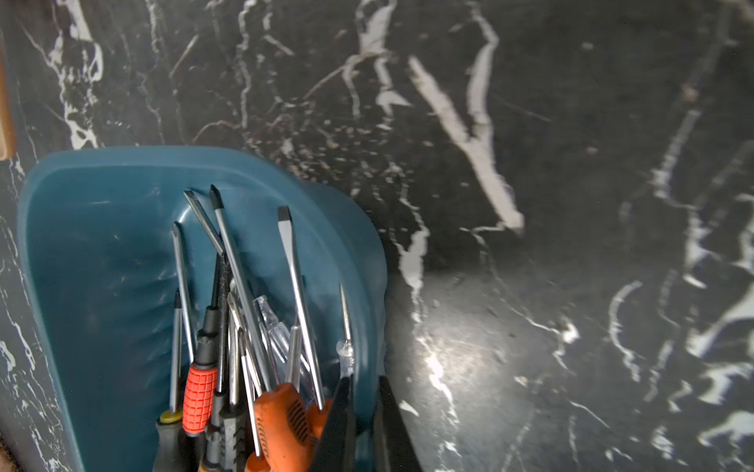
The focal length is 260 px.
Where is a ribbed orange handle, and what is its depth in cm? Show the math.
Location: (202, 379)
Edge pixels: (192, 435), (203, 369)
Span in pixels = sqrt((203 - 192)^2 + (435 - 369)^2) = 67 px
True span ≈ 3.7 cm
Distance = focal length * true span / span in pixels = 260 * 3.7 / 67 = 14.4 cm
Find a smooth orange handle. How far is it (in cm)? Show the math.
Location: (286, 441)
Edge pixels: (259, 436), (308, 424)
Span in pixels = sqrt((308 - 259)^2 + (436 - 424)^2) = 50 px
True span ≈ 2.1 cm
Distance = focal length * true span / span in pixels = 260 * 2.1 / 50 = 10.9 cm
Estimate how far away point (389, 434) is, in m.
0.07
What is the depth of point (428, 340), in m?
0.13
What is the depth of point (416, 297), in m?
0.13
